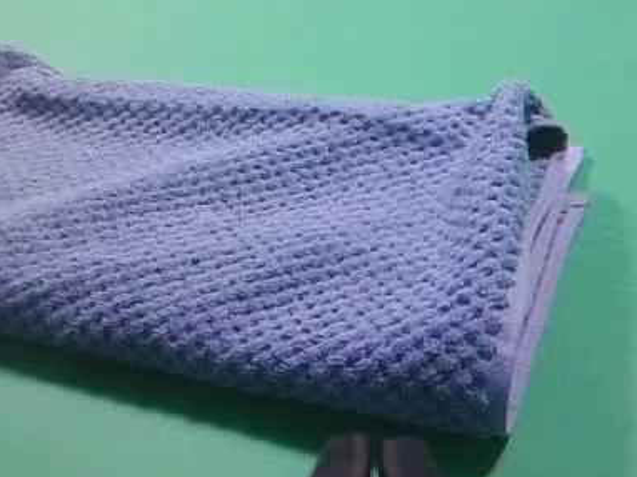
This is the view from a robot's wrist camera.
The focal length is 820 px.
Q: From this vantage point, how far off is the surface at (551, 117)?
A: 15.9 inches.
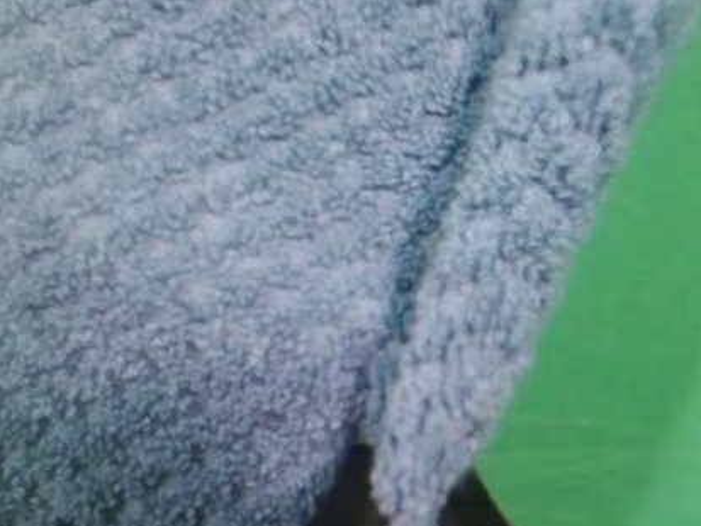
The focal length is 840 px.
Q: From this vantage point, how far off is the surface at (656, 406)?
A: 4.9 inches.
